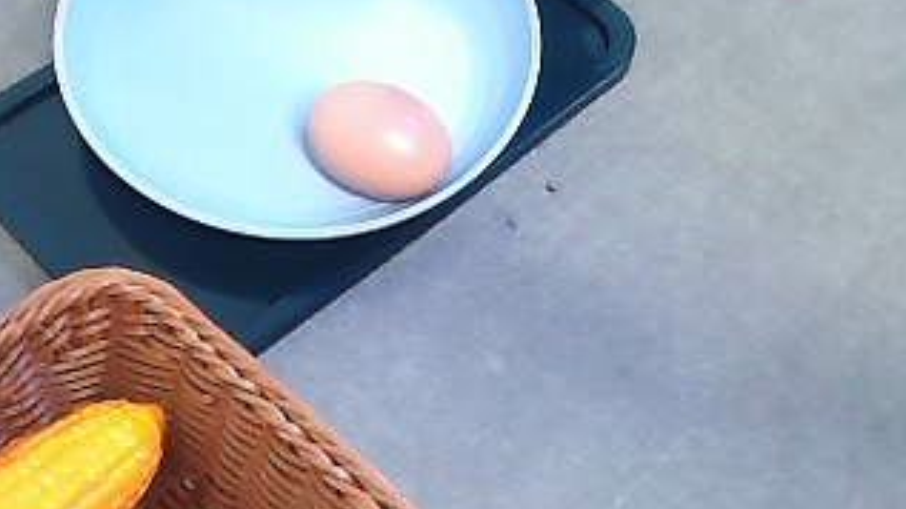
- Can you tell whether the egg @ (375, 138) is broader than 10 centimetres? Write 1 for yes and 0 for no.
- 0
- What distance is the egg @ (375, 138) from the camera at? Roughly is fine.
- ~0.51 metres
